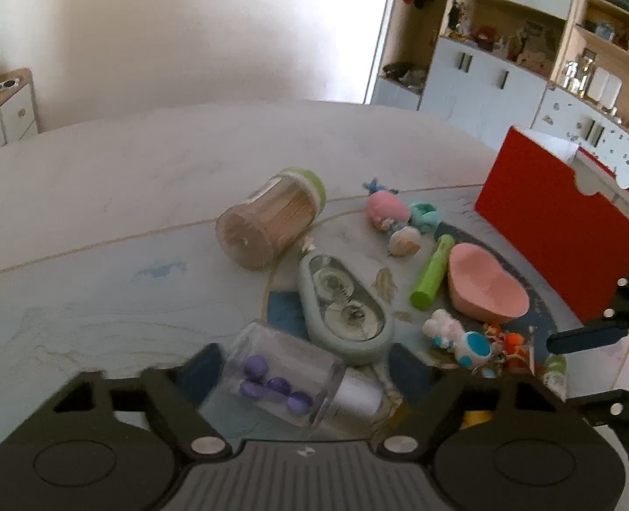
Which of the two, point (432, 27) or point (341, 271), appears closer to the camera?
point (341, 271)

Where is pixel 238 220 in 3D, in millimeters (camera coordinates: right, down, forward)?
(-45, -21, 190)

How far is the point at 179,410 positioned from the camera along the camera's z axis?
6.9 cm

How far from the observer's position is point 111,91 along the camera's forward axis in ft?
2.561

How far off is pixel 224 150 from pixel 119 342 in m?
0.238

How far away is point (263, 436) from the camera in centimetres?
13.3

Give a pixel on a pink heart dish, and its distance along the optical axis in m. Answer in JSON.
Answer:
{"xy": [484, 285], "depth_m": 0.220}

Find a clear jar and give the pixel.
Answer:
(290, 379)

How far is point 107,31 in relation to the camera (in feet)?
2.123

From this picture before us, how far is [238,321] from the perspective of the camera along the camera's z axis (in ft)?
0.587

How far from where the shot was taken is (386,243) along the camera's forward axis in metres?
0.254

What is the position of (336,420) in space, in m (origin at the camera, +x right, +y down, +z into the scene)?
(0.009, 0.061, 0.112)

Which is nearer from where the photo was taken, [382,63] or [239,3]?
[239,3]

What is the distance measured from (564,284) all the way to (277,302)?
10.41 inches

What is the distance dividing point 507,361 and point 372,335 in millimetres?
91

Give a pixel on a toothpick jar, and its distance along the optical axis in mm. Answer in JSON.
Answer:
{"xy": [269, 223], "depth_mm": 194}

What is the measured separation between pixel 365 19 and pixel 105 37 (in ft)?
2.947

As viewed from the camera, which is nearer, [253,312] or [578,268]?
[253,312]

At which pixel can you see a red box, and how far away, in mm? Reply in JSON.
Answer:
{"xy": [567, 228], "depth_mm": 234}

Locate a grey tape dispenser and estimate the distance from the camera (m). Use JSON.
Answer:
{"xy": [344, 310], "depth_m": 0.180}

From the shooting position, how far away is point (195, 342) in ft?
0.536

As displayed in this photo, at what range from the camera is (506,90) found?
1623mm

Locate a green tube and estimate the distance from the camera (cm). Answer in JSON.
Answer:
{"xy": [431, 271], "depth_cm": 21.8}
